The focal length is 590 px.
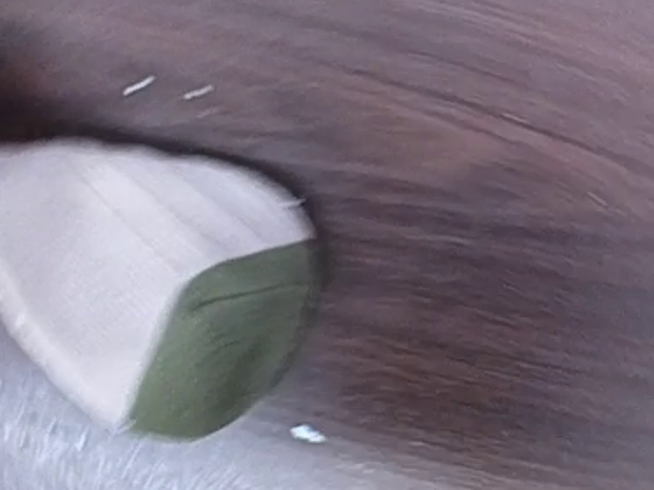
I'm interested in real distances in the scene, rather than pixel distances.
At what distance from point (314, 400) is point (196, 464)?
0.145 ft

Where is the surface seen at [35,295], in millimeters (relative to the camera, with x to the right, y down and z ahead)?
(-76, 13, 141)

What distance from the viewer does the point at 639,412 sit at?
0.17 meters

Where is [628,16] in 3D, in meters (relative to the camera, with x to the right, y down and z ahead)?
(0.104, -0.080, 0.177)

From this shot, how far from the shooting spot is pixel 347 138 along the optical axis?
18.1 centimetres

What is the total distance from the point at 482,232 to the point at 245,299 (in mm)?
75

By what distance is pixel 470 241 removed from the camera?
17.5 centimetres

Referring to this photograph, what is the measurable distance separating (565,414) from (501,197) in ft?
0.23

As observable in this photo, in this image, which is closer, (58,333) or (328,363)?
(58,333)

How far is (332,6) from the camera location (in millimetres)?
185

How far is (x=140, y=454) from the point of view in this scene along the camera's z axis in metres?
0.18

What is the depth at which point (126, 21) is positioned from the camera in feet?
0.62

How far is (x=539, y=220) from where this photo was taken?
174 mm

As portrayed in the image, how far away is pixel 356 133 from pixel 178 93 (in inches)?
2.36

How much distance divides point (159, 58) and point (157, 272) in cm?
8.2

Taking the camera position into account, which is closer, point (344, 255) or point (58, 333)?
point (58, 333)

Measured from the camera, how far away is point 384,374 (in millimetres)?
174

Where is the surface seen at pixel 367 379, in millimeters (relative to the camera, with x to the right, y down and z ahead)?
(12, 40, 174)

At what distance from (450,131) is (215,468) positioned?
128mm

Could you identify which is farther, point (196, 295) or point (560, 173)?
point (560, 173)

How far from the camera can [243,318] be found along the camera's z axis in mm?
146
